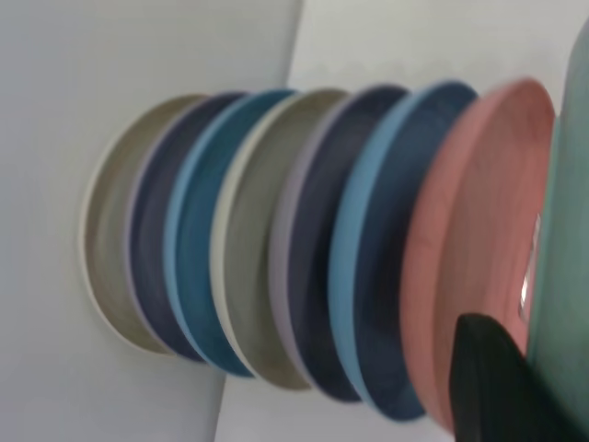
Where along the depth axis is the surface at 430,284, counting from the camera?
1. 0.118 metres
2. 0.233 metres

2.

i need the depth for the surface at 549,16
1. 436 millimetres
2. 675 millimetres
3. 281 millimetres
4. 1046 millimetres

1.

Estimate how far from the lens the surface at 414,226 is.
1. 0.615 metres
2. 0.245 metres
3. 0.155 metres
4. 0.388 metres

2.

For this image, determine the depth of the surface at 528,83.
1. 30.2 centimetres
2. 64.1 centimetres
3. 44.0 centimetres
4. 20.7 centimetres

1.

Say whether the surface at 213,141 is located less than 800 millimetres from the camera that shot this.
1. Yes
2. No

1.

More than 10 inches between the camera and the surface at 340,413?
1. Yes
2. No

1.

